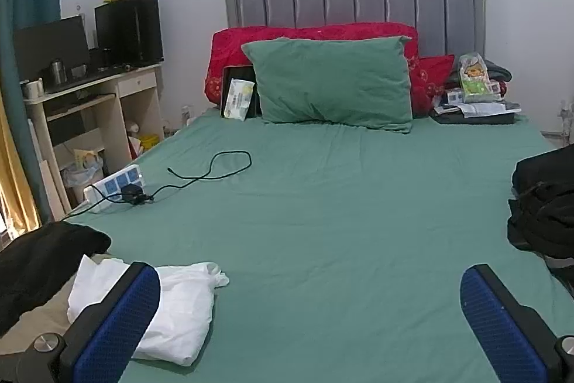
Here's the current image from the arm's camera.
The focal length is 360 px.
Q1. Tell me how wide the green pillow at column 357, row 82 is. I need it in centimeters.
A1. 31.9cm

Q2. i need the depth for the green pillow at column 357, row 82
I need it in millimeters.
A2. 1319mm

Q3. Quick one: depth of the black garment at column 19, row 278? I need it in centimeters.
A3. 46.2cm

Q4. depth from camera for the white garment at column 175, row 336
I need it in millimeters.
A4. 434mm

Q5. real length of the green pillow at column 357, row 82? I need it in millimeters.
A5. 617mm

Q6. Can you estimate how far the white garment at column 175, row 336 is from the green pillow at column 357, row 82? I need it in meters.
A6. 1.100m

